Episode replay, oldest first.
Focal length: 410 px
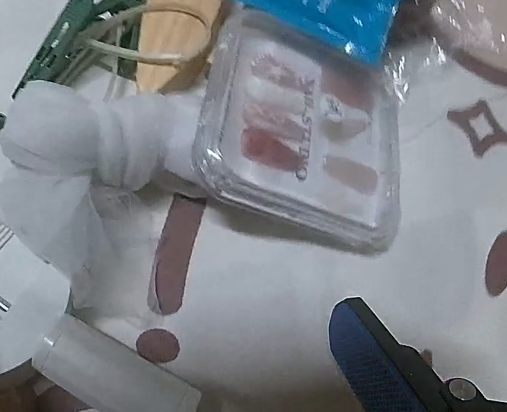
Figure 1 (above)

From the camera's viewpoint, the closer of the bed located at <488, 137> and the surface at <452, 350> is the surface at <452, 350>.
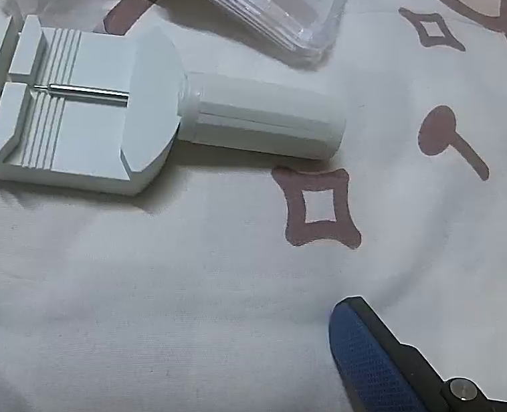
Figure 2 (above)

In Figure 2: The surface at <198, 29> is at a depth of 13.3 cm.
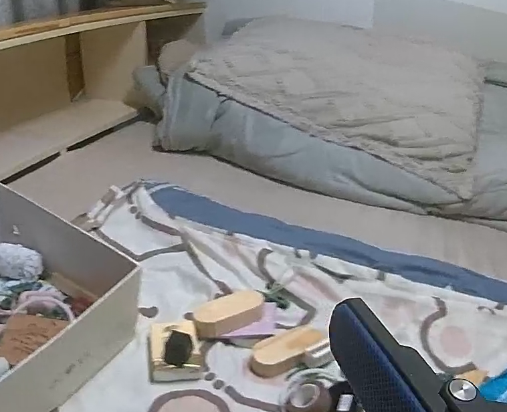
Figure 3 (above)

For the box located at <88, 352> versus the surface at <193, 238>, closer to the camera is the box located at <88, 352>.
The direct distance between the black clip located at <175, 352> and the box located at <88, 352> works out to 9.1 cm.
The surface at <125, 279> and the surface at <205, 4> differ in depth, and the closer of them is the surface at <125, 279>.
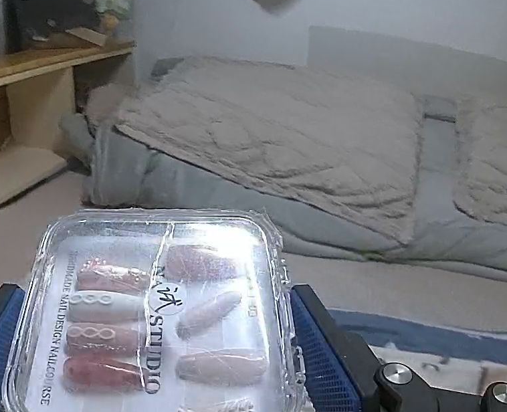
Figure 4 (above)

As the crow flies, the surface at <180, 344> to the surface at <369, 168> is 80.5 cm.
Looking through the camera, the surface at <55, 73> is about 94.5 cm away.
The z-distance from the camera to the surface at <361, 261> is 82.9 cm.
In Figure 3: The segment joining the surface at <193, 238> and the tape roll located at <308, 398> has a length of 31.0 cm.
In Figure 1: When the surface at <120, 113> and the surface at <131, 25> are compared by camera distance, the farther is the surface at <131, 25>.
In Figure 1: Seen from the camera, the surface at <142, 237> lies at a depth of 12.8 cm.
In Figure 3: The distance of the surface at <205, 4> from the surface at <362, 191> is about 85.2 cm.
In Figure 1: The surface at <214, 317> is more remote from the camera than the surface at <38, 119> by 2.2 cm.
